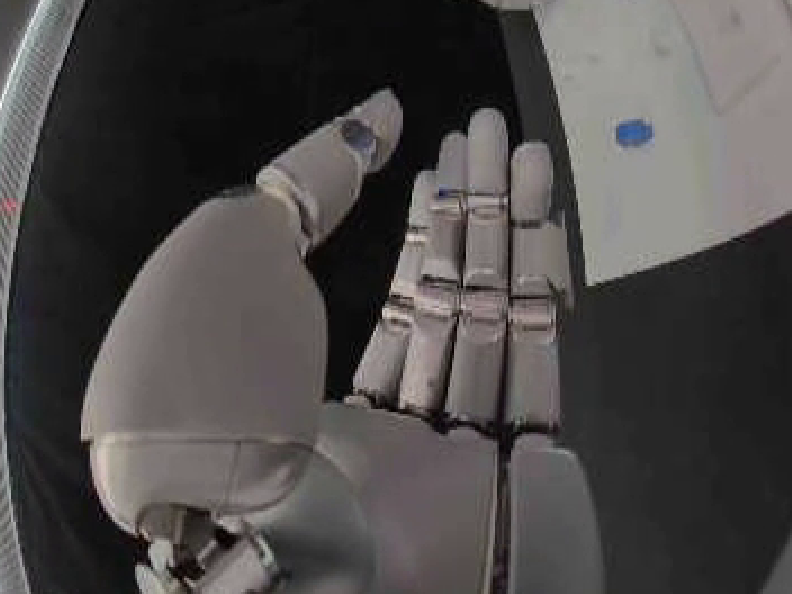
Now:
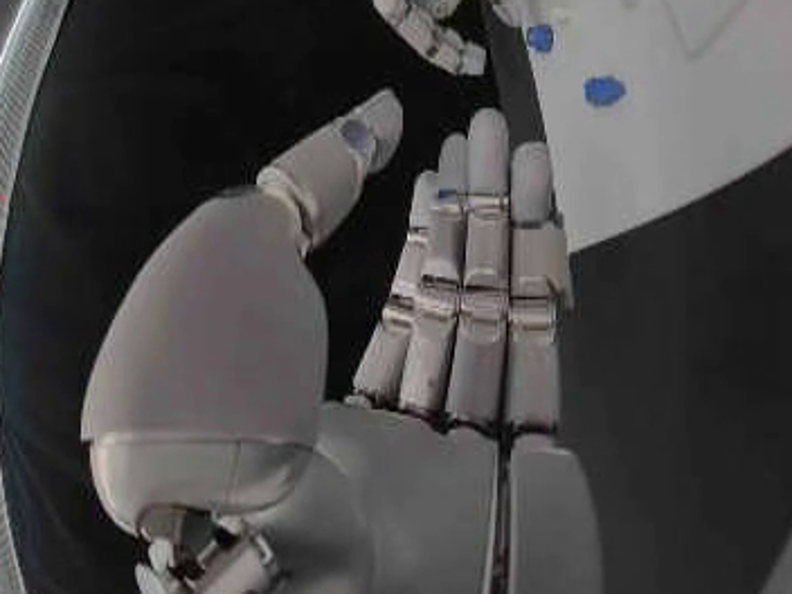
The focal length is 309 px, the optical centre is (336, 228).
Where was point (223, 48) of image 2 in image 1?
[238, 62]
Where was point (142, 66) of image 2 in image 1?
[156, 77]
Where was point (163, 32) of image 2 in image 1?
[176, 43]
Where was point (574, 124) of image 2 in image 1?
[600, 161]
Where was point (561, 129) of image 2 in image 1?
[585, 165]
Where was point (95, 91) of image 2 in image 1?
[108, 100]
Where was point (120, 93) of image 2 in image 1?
[133, 104]
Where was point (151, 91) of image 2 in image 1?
[165, 103]
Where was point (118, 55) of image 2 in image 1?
[130, 65]
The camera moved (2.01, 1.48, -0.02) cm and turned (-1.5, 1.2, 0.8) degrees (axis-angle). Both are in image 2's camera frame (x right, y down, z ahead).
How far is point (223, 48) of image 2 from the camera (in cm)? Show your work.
Same point in image 1: (238, 62)
Lens distortion: too large to triangulate
Depth ≈ 77.1 cm
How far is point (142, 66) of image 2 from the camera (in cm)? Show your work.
Same point in image 1: (156, 77)
Lens distortion: too large to triangulate
Depth ≈ 82.7 cm
